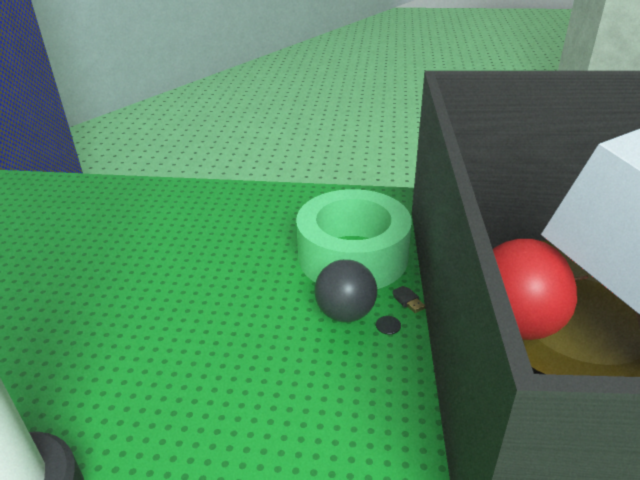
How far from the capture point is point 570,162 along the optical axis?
0.60 meters

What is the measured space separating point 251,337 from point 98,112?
8.851 feet

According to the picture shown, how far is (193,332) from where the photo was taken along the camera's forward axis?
1.653 feet

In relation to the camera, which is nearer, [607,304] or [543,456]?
[543,456]

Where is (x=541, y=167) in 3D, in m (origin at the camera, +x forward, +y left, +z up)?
(0.603, -0.239, 0.078)

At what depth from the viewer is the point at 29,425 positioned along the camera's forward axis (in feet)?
1.40

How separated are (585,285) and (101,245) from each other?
1.651 ft

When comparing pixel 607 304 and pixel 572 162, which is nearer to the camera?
pixel 607 304

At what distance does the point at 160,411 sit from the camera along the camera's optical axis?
434mm

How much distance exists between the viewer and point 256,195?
69.8cm

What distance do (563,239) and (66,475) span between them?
14.95 inches

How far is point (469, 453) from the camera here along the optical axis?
32.2 centimetres

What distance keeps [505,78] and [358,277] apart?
252 mm

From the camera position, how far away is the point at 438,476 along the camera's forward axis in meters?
0.39

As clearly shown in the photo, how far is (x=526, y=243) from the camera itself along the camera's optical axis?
443mm

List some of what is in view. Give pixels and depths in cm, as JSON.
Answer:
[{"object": "ball", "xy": [345, 290], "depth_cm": 47.5}]

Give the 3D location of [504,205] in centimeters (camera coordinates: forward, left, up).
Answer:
(63.3, -20.9, 3.9)

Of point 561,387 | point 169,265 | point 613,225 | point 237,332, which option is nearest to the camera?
point 561,387
